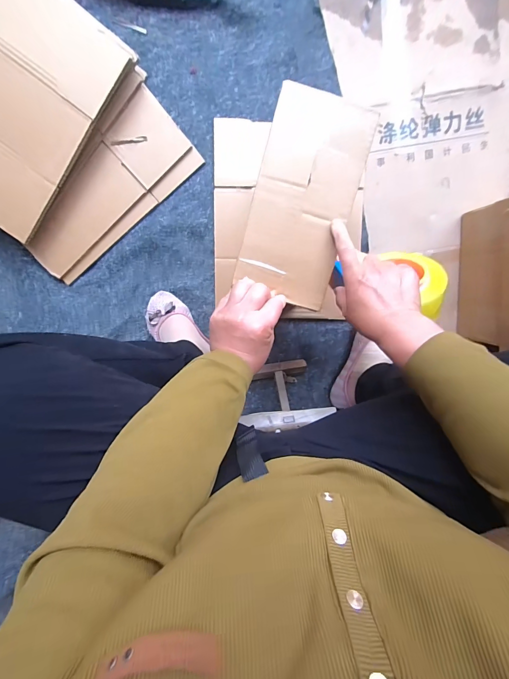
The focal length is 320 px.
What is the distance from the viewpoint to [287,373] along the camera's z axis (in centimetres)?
69.0

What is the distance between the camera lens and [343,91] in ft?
2.057

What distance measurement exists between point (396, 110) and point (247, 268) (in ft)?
1.672

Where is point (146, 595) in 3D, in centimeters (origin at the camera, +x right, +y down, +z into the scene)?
(-5.9, 13.9, 17.1)

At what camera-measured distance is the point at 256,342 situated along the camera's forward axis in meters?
0.371

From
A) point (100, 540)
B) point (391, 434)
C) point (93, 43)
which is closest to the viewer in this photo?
point (100, 540)

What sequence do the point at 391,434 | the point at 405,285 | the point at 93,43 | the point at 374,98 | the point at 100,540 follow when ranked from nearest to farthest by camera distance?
the point at 100,540 → the point at 405,285 → the point at 391,434 → the point at 93,43 → the point at 374,98

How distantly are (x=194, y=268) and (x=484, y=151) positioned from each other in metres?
0.653

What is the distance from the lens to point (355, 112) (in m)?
0.397

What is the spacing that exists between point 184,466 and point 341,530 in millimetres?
145

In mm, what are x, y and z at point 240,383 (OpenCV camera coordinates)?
(-16, 52, 376)

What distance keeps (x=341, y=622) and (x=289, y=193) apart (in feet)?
1.353

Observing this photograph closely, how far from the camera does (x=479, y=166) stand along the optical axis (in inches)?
26.19

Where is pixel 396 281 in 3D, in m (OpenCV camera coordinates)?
(0.163, -0.066, 0.362)

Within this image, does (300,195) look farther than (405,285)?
Yes

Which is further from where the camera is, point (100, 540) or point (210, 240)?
point (210, 240)

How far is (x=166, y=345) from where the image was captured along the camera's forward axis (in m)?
0.548

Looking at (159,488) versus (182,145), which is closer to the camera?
(159,488)

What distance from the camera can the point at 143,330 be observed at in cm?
68.8

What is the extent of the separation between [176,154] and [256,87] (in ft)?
0.669

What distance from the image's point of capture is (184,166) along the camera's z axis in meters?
0.628

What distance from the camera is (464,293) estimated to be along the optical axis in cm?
65.7

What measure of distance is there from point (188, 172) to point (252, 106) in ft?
0.583
